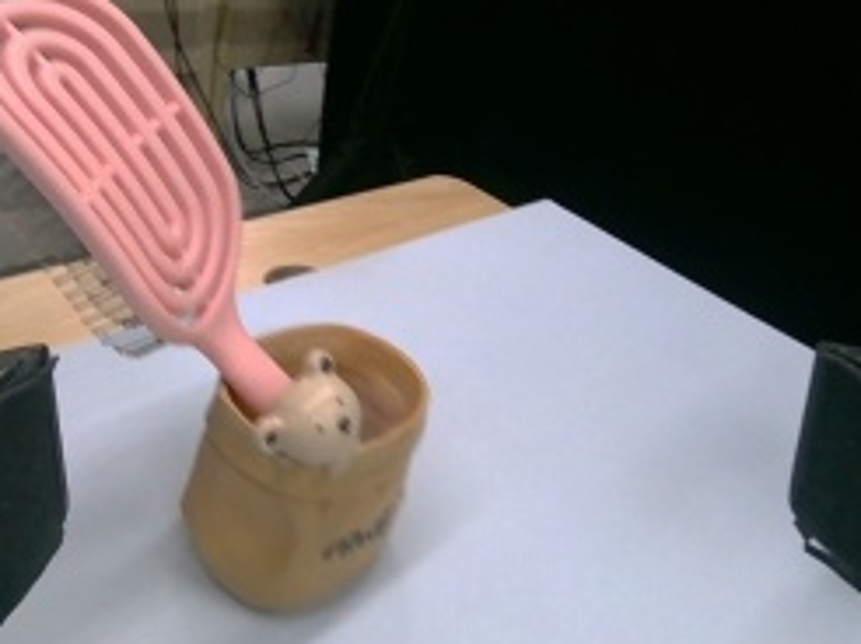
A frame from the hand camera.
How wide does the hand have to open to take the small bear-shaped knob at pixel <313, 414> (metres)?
0.027 metres.
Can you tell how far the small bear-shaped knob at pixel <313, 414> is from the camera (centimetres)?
22.0 centimetres.
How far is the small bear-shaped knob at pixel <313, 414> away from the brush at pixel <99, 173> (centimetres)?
8.9 centimetres.
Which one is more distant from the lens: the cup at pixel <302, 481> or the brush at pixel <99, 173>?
The cup.
